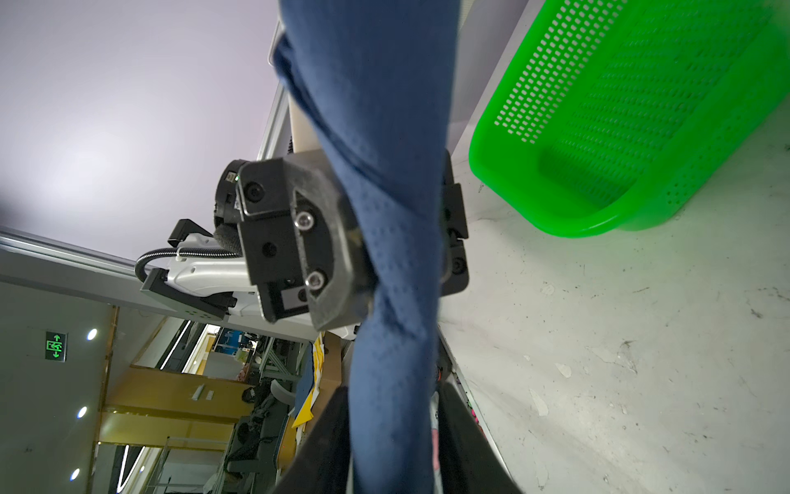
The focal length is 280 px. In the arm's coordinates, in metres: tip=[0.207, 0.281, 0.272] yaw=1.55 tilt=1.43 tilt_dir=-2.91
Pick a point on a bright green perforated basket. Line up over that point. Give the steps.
Bright green perforated basket: at (637, 88)
Where the gripper would land: (726, 468)
Offset right in the picture ≈ 0.144 m, after correcting for the viewing angle (in raw pixels, the point is left of the landing spot)
Offset up in the picture ≈ 0.299 m
Picture right, in the arm's axes = (cos(yaw), sin(yaw)) = (cos(1.55), sin(1.55)) = (0.021, 1.000)
Picture up, in the arm's axes = (-sin(yaw), cos(yaw)) = (-1.000, 0.021)
Move = offset right × picture right + offset up × picture up = 0.144 × (0.021, 1.000) + 0.299 × (-1.000, 0.021) = (-0.296, 0.150) m
New position = tip + move = (0.207, 0.281) + (-0.296, 0.150) = (-0.089, 0.431) m
Length of the move = √((-0.296)² + 0.150²) = 0.332 m
Lined up before moving (within 0.02 m)? 0.332 ≥ 0.02, so no
